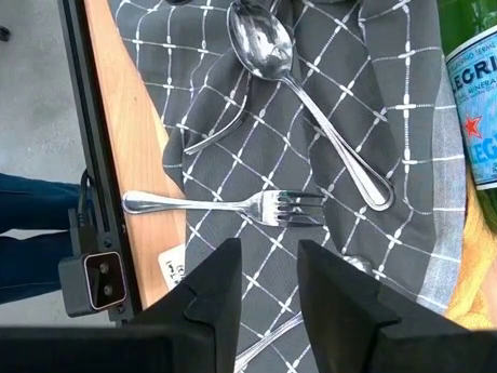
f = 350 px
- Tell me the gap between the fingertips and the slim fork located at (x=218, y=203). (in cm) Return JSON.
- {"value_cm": 17.1}
